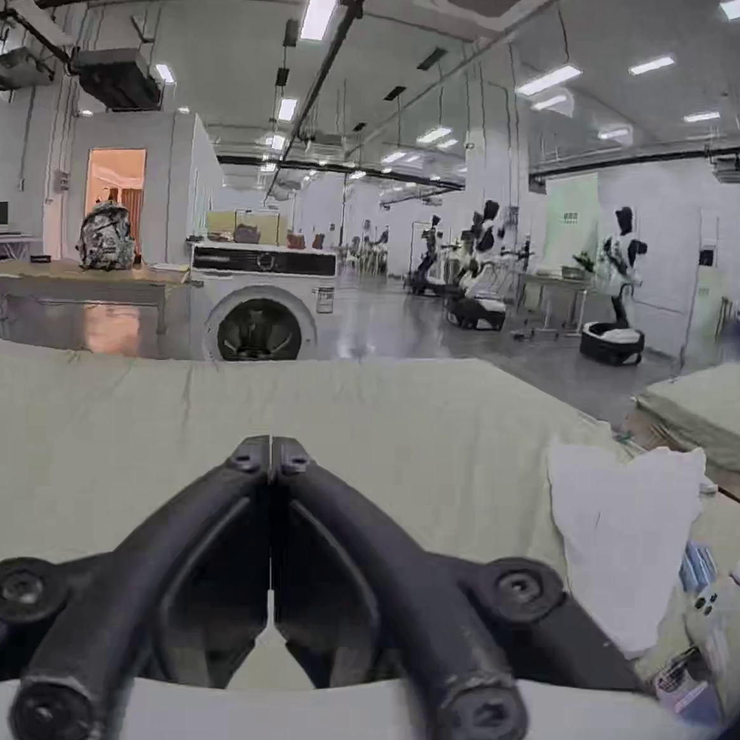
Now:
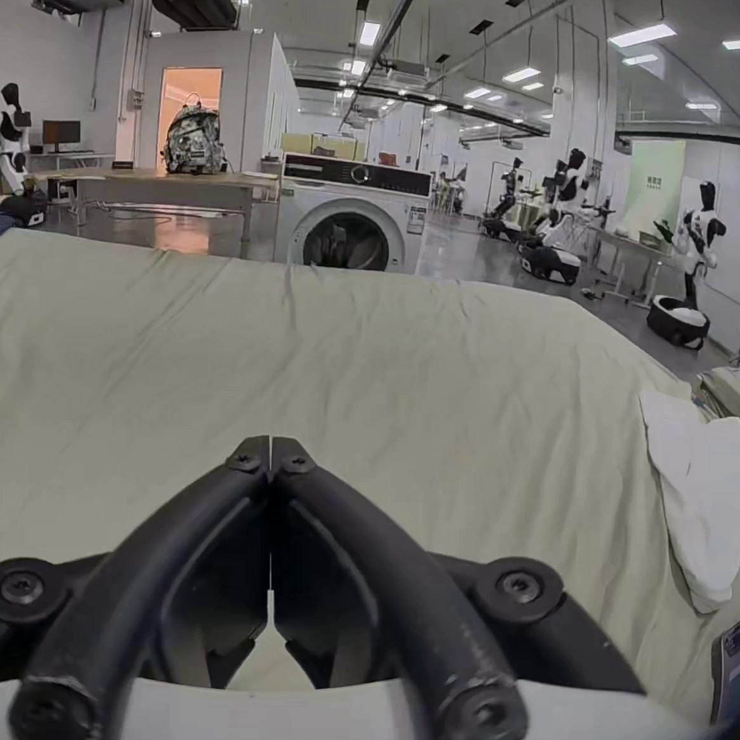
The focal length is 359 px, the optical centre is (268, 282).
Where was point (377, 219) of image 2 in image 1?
[287, 303]
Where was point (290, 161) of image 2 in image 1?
[200, 253]
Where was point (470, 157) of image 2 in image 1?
[390, 219]
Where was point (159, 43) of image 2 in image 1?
[86, 124]
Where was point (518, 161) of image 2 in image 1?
[436, 219]
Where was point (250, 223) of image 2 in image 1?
[165, 313]
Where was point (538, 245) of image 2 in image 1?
[461, 297]
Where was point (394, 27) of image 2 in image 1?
[310, 100]
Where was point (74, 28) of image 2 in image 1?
[5, 106]
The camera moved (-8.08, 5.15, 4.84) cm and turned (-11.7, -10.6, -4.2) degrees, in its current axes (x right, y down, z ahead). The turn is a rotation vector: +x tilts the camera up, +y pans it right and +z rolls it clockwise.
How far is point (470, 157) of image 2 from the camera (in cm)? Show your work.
Same point in image 1: (390, 219)
Lens distortion: too large to triangulate
Depth by eye ≈ 638.0 cm
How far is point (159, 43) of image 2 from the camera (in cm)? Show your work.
Same point in image 1: (86, 124)
Lens distortion: too large to triangulate
Depth by eye ≈ 537.8 cm
